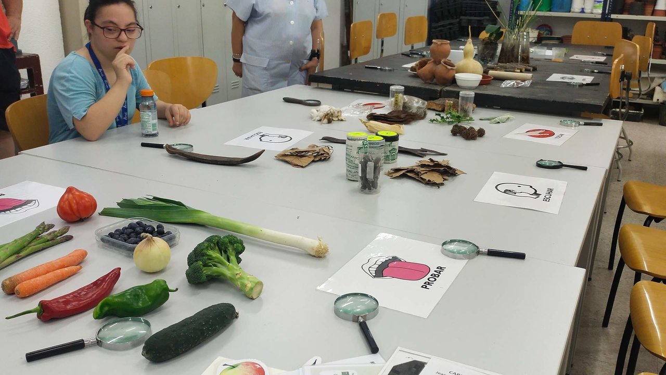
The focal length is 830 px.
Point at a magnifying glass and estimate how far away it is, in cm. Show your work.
Position in the image: (104, 339)
Endpoints: (25, 358), (149, 327)
Size in pixels = sqrt((149 - 25)^2 + (358 - 327)^2) = 128 px
Actual size ≈ 18.9 cm
Depth = focal length * actual size / size in pixels = 830 * 18.9 / 128 = 122.6 cm
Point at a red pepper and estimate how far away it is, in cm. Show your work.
Position in the image: (75, 299)
Endpoints: (6, 317), (119, 277)
Size in pixels = sqrt((119 - 6)^2 + (317 - 277)^2) = 120 px
Actual size ≈ 18.8 cm
Depth = focal length * actual size / size in pixels = 830 * 18.8 / 120 = 130.0 cm
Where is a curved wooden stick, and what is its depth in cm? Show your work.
Position in the image: (212, 157)
Endpoints: (167, 151), (258, 158)
Size in pixels = sqrt((258 - 167)^2 + (158 - 151)^2) = 91 px
Actual size ≈ 21.8 cm
Depth = focal length * actual size / size in pixels = 830 * 21.8 / 91 = 198.8 cm
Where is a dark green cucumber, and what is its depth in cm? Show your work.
Position in the image: (188, 332)
Endpoints: (143, 355), (235, 308)
Size in pixels = sqrt((235 - 143)^2 + (355 - 308)^2) = 103 px
Actual size ≈ 15.1 cm
Depth = focal length * actual size / size in pixels = 830 * 15.1 / 103 = 121.7 cm
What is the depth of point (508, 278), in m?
1.417
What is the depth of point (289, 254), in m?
1.499
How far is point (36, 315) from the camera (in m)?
1.294
